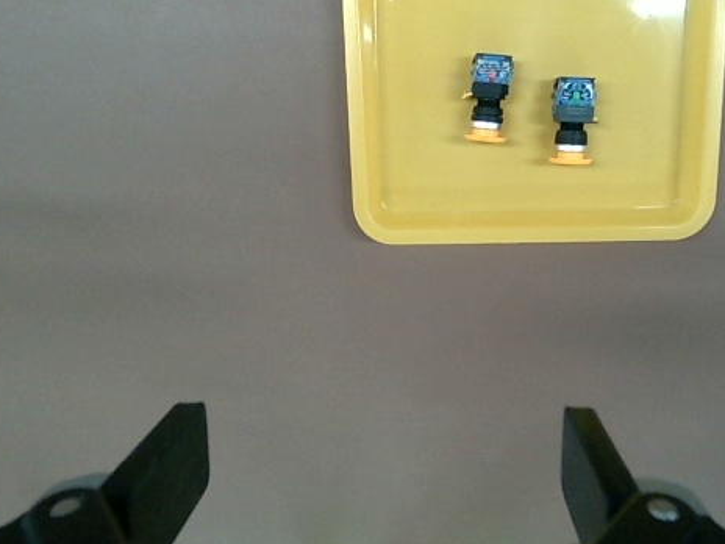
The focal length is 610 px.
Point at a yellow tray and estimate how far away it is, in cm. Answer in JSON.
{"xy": [630, 14], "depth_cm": 54.6}
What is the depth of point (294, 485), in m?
0.65
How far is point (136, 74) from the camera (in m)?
0.57
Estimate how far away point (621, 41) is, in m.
0.55
